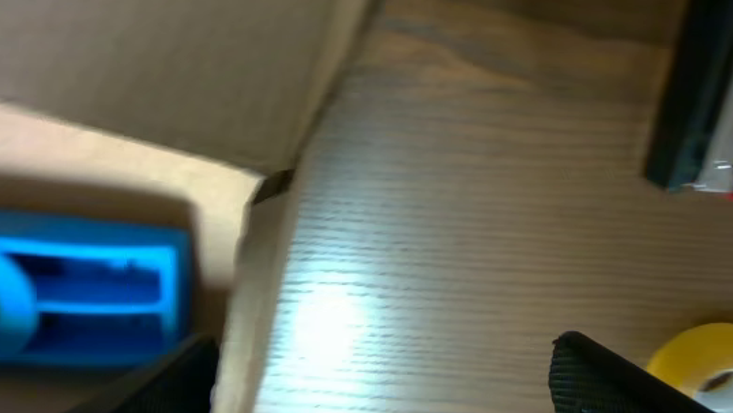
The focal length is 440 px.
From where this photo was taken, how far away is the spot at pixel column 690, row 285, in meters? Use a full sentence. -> The range from the camera to the spot at pixel column 690, row 285 is 0.196 m.
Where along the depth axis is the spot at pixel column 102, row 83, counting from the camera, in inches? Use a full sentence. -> In camera coordinates, the spot at pixel column 102, row 83 has a depth of 6.2 in.
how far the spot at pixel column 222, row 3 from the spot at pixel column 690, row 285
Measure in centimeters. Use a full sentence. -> The segment joining the spot at pixel column 222, row 3 and the spot at pixel column 690, row 285 has a length of 22.8 cm.
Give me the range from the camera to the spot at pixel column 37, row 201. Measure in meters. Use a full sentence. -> Looking through the camera, the spot at pixel column 37, row 201 is about 0.174 m away.
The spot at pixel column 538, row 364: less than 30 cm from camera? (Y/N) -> Y.
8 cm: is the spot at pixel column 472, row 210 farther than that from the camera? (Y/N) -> Y.
